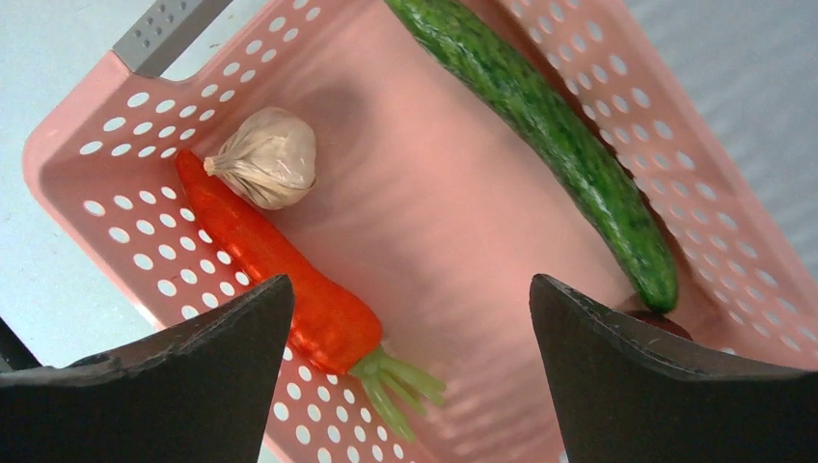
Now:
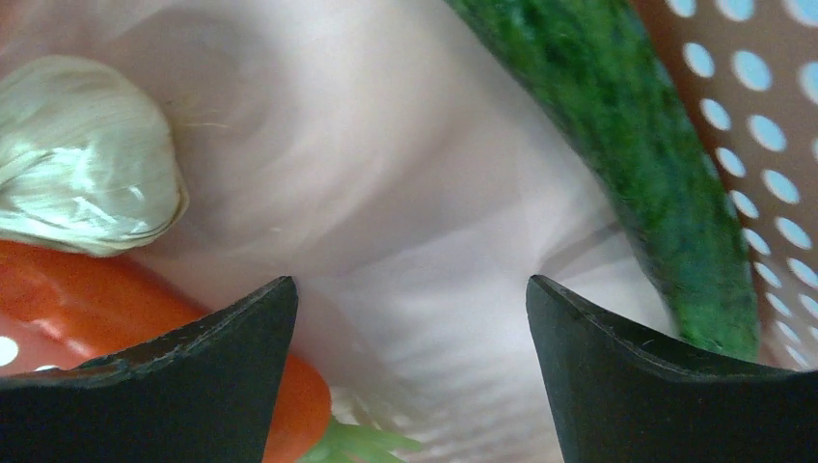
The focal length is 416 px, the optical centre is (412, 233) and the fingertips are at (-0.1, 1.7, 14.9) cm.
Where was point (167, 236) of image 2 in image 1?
[298, 210]
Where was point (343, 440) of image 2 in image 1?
[389, 362]
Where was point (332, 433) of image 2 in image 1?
[380, 356]
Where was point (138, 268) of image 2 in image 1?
[276, 229]
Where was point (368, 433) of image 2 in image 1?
[409, 368]
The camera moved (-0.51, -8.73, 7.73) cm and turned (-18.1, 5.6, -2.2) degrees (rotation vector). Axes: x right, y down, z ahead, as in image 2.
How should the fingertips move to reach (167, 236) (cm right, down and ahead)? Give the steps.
In image 1: (298, 210)
Lens distortion: small
Without the rotation = (298, 210) rotated by (18.1, -5.6, 2.2) degrees = (246, 62)
Parallax in y = 62 - 236 = -174 px
Pixels from centre = 62 - 233 = -171 px
Depth = (focal length * move down - pixels from centre * move ahead) / parallax = (416 * (-8.73) - (-171) * 7.73) / (-174) = (-3631.68 - (-1321.83)) / (-174) = -2309.85 / (-174) = 13.3 cm
Right of the camera = (x - centre x) * depth / focal length = (167 - 412) * 13.3 / 416 = -7.8 cm
Down from the camera = (y - centre y) * depth / focal length = (236 - 233) * 13.3 / 416 = 0.1 cm
From the fingertips = (right, down, depth) - fingertips = (-7.8, 0.1, 13.3) - (-0.1, 1.7, 14.9) = (-7.7, -1.6, -1.6) cm
Between the fingers? no
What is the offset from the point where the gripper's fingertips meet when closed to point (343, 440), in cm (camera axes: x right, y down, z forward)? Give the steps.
In image 1: (389, 362)
Lens distortion: small
Without the rotation = (389, 362) rotated by (18.1, -5.6, 2.2) degrees = (347, 226)
Parallax in y = 226 - 440 = -214 px
Pixels from centre = 226 - 233 = -7 px
Depth = (focal length * move down - pixels from centre * move ahead) / parallax = (416 * (-8.73) - (-7) * 7.73) / (-214) = (-3631.68 - (-54.11)) / (-214) = -3577.57 / (-214) = 16.7 cm
Right of the camera = (x - centre x) * depth / focal length = (343 - 412) * 16.7 / 416 = -2.8 cm
Down from the camera = (y - centre y) * depth / focal length = (440 - 233) * 16.7 / 416 = 8.3 cm
From the fingertips = (right, down, depth) - fingertips = (-2.8, 8.3, 16.7) - (-0.1, 1.7, 14.9) = (-2.7, 6.6, 1.8) cm
Between the fingers? no
